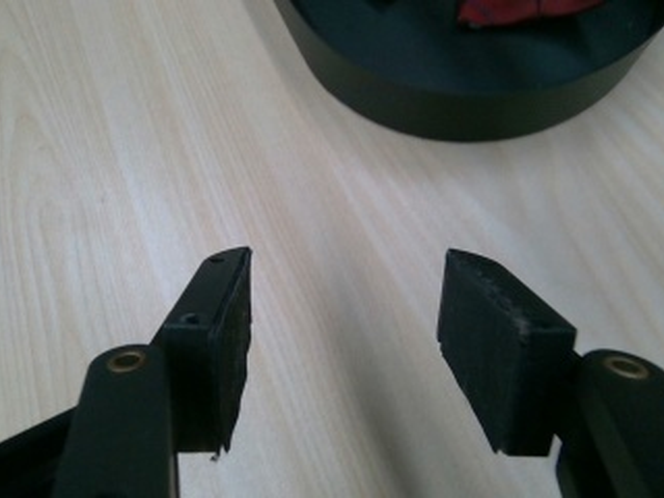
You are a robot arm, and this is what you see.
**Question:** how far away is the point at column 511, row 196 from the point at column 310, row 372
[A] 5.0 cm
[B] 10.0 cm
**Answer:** [B] 10.0 cm

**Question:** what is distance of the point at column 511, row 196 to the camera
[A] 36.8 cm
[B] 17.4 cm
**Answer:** [B] 17.4 cm

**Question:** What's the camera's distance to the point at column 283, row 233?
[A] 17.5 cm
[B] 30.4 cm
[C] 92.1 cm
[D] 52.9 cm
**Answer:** [A] 17.5 cm

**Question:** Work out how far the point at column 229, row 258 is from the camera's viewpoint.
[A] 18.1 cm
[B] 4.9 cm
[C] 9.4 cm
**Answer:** [C] 9.4 cm

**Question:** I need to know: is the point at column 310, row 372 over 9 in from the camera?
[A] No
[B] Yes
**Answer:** [A] No

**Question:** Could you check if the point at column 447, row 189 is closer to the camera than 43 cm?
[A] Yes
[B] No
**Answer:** [A] Yes

